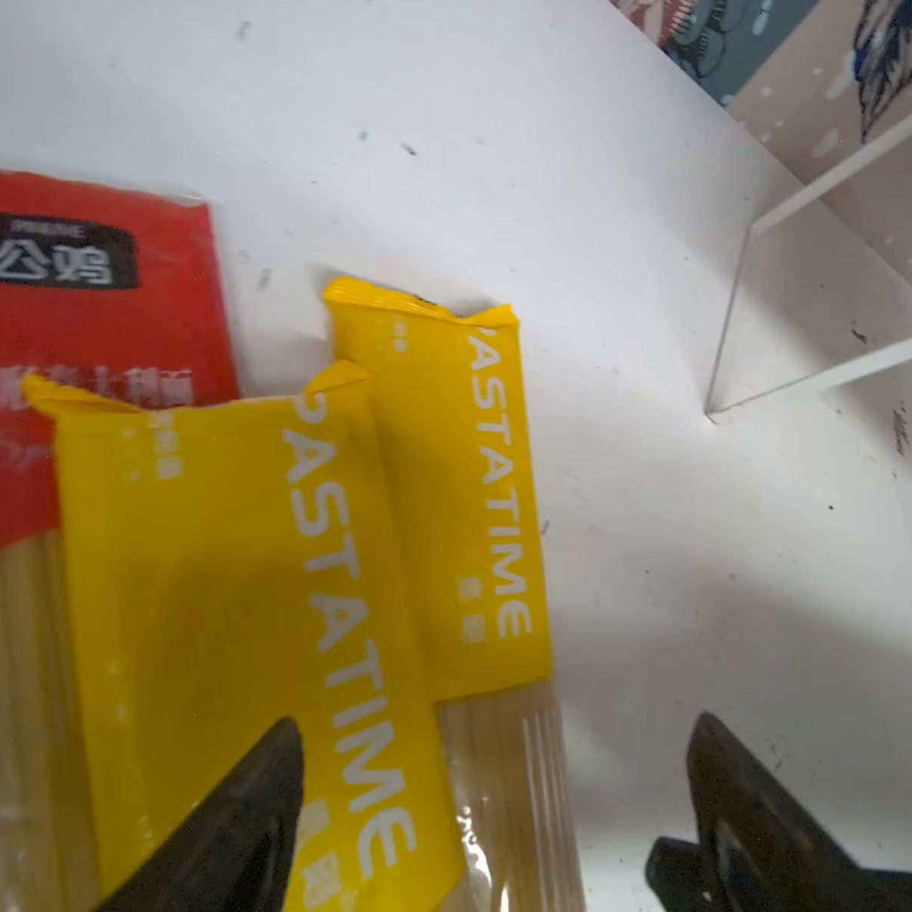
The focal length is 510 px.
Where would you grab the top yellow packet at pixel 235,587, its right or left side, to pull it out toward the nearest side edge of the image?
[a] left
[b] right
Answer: [a] left
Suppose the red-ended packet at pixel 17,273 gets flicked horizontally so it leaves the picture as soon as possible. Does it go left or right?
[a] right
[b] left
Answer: [b] left
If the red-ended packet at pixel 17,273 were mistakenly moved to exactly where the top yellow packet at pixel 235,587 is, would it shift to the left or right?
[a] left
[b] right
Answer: [b] right
